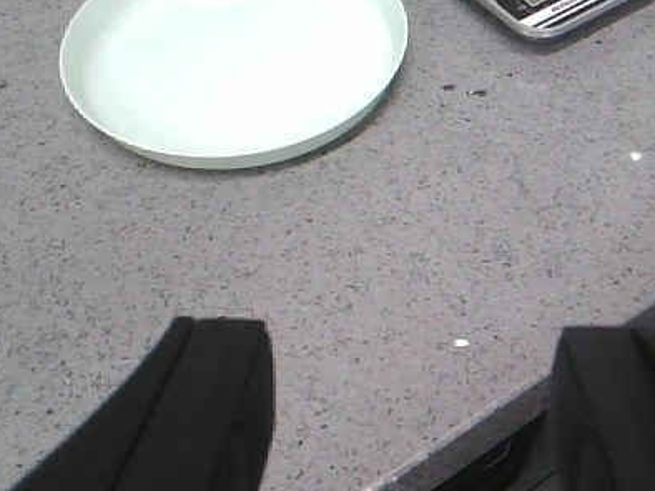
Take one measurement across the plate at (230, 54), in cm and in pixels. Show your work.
Actual span ≈ 18.0 cm
Opposite edges: (60, 52), (403, 52)
Span in pixels = 403 - 60 = 343 px
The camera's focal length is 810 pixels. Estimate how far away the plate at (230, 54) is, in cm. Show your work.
Distance from the camera = focal length * actual span / span in pixels = 810 * 18.0 / 343 = 42.5 cm
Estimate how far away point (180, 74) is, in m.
0.444
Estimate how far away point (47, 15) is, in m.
0.485
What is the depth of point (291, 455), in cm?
31.0
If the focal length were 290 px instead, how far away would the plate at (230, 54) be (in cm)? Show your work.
Distance from the camera = focal length * actual span / span in pixels = 290 * 18.0 / 343 = 15.2 cm
